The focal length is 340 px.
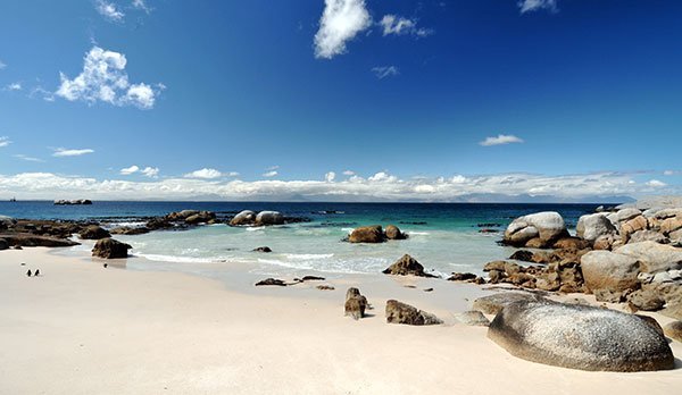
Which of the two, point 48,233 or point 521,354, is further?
point 48,233

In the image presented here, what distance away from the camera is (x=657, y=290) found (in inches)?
376

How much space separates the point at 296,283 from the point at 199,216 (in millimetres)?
44025

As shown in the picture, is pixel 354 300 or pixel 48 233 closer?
pixel 354 300

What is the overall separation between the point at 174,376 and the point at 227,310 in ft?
12.3

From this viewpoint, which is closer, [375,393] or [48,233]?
[375,393]

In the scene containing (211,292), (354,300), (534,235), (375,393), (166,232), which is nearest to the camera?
(375,393)

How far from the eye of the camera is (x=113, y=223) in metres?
49.2

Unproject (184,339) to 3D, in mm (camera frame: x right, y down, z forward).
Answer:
(-2794, 2550, 6141)

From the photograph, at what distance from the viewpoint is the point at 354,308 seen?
820 cm

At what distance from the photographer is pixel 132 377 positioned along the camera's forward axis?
468 cm

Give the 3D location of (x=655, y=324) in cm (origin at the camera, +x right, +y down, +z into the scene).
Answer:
(622, 251, 680)

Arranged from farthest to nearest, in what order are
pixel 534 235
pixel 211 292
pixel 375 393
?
1. pixel 534 235
2. pixel 211 292
3. pixel 375 393

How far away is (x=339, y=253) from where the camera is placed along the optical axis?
20.3 m

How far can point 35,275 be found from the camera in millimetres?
11820

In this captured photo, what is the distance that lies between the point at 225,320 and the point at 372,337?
10.8 feet

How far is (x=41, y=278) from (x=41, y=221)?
118 feet

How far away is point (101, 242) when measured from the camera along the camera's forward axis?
1742 centimetres

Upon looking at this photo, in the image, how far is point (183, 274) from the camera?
43.5 feet

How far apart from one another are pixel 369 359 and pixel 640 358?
156 inches

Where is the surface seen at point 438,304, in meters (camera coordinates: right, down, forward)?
(2.73, 3.02, 9.66)

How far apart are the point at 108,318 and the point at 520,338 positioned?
8.11 meters

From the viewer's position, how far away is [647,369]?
503 cm
